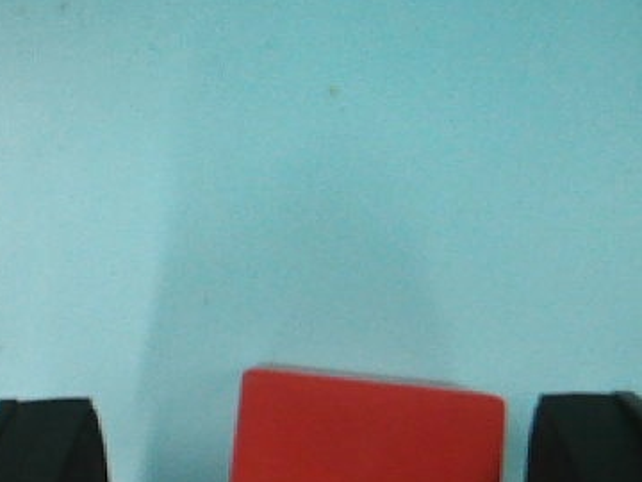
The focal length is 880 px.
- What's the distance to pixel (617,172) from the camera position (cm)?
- 16.0 centimeters
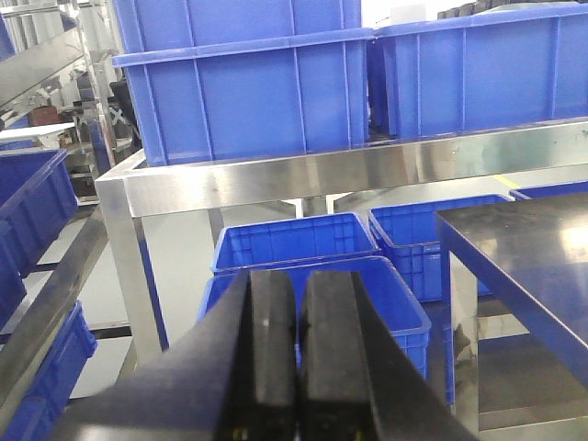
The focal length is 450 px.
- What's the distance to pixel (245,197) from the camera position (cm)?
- 61.7 centimeters
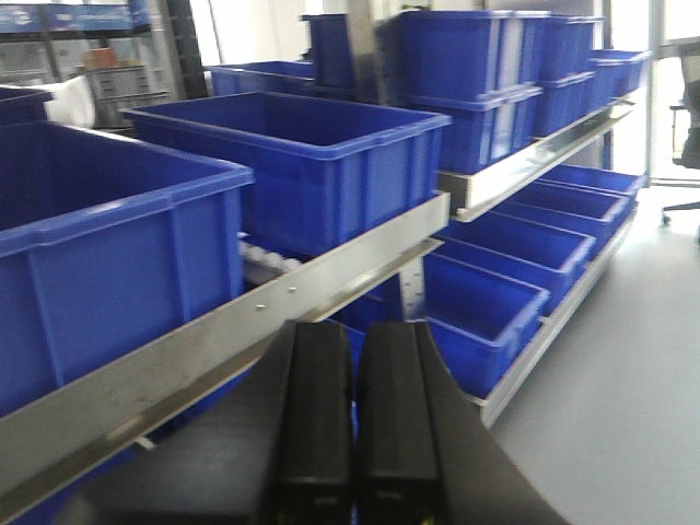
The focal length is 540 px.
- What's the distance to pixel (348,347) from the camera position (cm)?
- 11.7 centimeters
